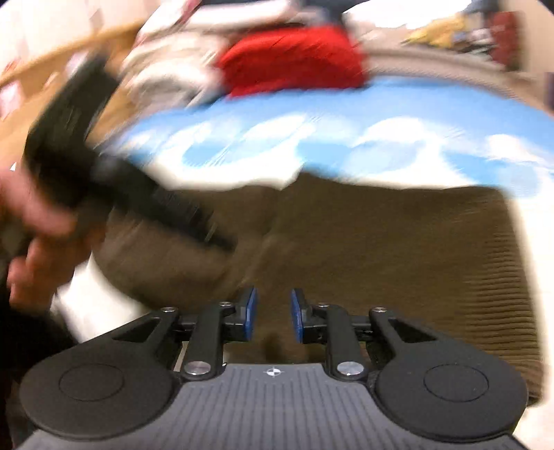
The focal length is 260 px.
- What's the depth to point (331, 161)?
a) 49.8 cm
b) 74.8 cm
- a
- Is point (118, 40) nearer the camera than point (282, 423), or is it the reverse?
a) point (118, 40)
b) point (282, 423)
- b
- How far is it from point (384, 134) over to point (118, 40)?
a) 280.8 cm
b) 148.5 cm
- b
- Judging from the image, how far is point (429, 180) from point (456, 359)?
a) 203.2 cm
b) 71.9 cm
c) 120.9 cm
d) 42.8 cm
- d
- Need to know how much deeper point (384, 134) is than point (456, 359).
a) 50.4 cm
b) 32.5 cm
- a
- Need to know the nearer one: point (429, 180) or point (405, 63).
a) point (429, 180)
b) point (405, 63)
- a
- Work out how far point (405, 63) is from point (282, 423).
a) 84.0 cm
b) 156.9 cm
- b
